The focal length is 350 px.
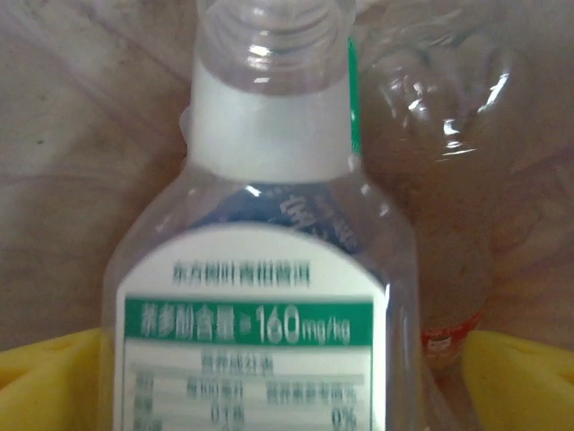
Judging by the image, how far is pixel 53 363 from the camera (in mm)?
70

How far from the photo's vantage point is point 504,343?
7.9cm

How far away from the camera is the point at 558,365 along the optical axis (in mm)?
69

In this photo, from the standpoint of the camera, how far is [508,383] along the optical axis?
0.073 m

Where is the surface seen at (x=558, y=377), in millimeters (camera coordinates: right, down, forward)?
(50, 30, 64)

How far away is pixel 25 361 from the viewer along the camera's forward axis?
7.2cm

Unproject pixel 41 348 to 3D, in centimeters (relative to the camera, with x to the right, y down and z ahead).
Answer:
(-5.5, 3.0, 7.7)

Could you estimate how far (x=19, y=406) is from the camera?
0.199ft

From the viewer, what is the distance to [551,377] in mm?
64

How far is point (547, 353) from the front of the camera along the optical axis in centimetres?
7.5

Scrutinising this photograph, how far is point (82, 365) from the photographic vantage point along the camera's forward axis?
7.7cm
